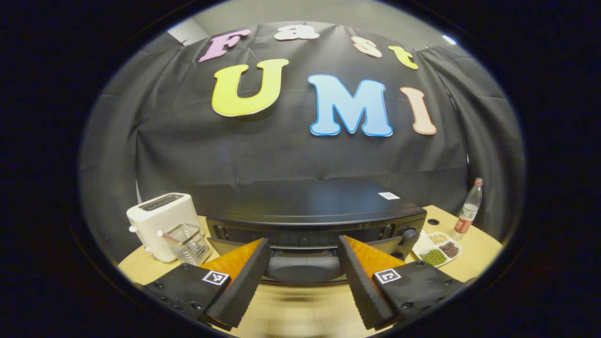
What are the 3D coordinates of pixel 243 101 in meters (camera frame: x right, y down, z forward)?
(-0.226, -0.312, 0.497)

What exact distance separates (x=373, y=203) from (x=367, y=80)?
63.0 cm

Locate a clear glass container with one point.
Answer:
[187,242]

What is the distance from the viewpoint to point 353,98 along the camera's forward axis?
20.60 inches

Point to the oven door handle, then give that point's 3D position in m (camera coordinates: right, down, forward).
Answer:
(303, 268), at (0.002, 0.105, 0.117)

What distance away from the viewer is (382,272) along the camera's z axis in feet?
0.21

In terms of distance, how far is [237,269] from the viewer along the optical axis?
0.260 ft

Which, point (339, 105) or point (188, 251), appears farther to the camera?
point (339, 105)

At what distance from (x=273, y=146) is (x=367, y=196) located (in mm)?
386

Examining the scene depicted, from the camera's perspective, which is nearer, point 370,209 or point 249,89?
point 370,209

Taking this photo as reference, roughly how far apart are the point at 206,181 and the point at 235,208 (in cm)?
41.5

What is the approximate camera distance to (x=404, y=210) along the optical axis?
0.622 feet

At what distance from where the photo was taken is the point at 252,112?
1.656 ft

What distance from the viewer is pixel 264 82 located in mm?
492

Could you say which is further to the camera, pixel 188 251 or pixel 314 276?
pixel 188 251

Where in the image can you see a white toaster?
[162,225]

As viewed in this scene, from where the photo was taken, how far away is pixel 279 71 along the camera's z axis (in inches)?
19.37

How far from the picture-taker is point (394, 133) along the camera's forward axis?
0.54 m

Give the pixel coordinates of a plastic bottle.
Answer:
(467, 211)

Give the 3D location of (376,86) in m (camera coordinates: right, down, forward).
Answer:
(0.348, -0.449, 0.520)

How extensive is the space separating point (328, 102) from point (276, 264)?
591mm

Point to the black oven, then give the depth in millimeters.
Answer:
[314, 221], 187 millimeters
